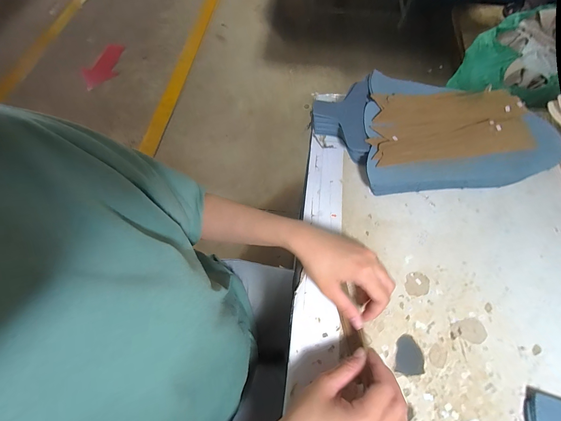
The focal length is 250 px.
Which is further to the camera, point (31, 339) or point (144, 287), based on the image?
point (144, 287)

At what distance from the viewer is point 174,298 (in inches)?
7.76

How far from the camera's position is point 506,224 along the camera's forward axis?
14.56 inches

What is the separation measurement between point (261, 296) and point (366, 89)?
43.4 cm

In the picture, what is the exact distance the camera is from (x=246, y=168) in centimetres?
140.9

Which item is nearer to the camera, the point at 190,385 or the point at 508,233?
the point at 190,385

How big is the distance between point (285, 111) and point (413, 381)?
153.7 cm

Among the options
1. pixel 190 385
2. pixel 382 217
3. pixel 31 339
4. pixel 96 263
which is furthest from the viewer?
pixel 382 217

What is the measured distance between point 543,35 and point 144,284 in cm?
132.8

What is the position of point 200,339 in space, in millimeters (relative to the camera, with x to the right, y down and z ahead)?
(-70, 113, 218)

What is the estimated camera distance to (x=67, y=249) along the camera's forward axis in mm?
154

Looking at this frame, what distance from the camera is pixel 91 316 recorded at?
15.2cm

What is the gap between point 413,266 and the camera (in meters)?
0.346

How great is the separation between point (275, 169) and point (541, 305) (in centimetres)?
117.4

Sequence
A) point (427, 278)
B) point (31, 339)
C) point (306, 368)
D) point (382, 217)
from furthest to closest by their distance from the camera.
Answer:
point (382, 217)
point (427, 278)
point (306, 368)
point (31, 339)

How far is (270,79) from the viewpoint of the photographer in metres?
1.768

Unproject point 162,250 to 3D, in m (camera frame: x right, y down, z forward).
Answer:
(-0.100, 0.034, 0.212)

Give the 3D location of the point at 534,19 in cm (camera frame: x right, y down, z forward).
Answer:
(85.9, -64.6, 84.5)

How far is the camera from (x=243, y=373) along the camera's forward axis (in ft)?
1.042

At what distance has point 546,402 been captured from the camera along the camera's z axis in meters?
0.281

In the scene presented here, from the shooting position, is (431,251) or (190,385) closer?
(190,385)

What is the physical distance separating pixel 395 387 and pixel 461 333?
137mm

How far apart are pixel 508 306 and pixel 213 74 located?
198.2 centimetres
